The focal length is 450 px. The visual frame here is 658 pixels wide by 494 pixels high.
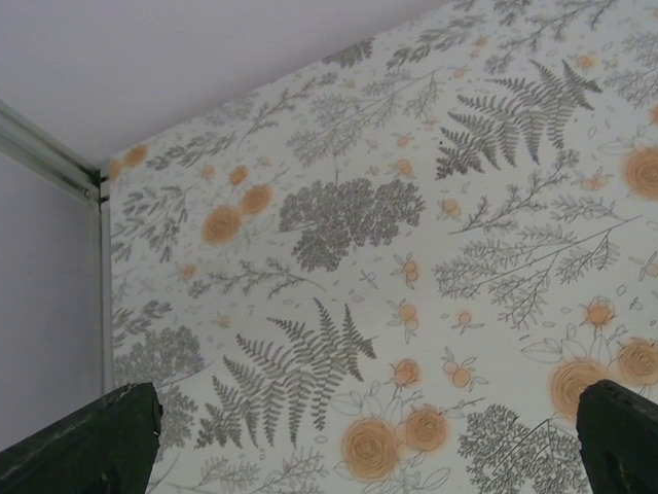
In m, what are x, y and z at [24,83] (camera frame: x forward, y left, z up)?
(0.437, 0.288, 0.154)

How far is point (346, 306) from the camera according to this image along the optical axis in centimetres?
35.2

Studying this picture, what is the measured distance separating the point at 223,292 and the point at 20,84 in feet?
0.921

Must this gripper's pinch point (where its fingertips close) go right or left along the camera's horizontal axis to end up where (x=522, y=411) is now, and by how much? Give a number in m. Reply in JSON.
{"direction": "right", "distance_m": 0.119}

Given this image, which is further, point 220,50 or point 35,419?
point 220,50

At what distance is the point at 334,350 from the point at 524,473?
0.497 feet

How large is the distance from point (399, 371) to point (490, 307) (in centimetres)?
8.1

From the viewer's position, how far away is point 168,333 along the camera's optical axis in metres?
0.396

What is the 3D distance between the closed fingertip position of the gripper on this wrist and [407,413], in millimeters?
230

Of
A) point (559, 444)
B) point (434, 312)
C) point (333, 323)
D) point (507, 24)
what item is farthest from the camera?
point (507, 24)

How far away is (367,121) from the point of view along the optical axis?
420 millimetres

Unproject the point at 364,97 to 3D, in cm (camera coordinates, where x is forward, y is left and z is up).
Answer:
(43.3, -3.5, 14.6)

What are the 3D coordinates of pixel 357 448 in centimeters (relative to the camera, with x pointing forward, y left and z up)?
(30.7, -2.0, -13.9)

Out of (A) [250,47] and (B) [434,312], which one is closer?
(B) [434,312]

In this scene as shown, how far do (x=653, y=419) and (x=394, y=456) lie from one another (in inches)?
10.10

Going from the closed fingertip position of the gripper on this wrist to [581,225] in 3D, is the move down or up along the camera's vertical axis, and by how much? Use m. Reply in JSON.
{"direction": "up", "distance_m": 0.050}

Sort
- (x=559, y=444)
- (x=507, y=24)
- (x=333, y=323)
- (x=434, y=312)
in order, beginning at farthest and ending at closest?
(x=507, y=24), (x=333, y=323), (x=434, y=312), (x=559, y=444)

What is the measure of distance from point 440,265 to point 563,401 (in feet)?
0.411

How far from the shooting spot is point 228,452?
0.336 m

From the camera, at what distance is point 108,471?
3.23 inches

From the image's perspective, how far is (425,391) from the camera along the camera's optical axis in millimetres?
307

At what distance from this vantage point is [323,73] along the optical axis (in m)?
0.464

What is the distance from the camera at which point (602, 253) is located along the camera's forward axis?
11.93 inches

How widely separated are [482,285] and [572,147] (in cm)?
13.6

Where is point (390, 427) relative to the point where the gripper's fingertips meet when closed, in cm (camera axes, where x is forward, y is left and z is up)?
(21.0, -3.4, -9.1)

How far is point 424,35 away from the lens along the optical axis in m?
0.441

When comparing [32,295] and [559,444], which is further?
[32,295]
